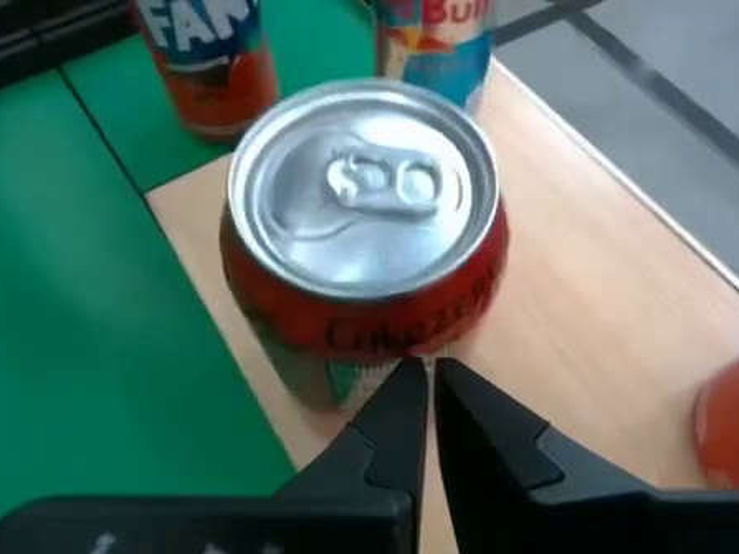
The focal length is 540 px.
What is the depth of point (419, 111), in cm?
11.9
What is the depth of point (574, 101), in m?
1.473
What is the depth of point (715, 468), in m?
0.184
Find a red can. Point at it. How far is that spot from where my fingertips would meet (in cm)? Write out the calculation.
Where the fingertips would meet: at (438, 387), depth ~ 10.9 cm
Red can: at (204, 38), depth ~ 26.4 cm
Ahead = object depth - fingertip depth = 26.4 - 10.9 = 15.5 cm
Right of the fingertips ~ -10.0 cm
Down from the fingertips ~ -14.5 cm
Distance = sqrt(ahead**2 + right**2 + down**2) = sqrt(15.5**2 + (-10.0)**2 + (-14.5)**2) = 23.5 cm
